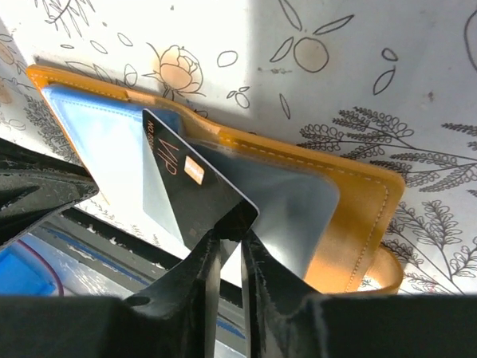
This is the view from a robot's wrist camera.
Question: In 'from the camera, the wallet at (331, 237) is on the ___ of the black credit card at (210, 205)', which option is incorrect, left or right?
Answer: Left.

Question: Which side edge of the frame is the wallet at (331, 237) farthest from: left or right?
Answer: Left.

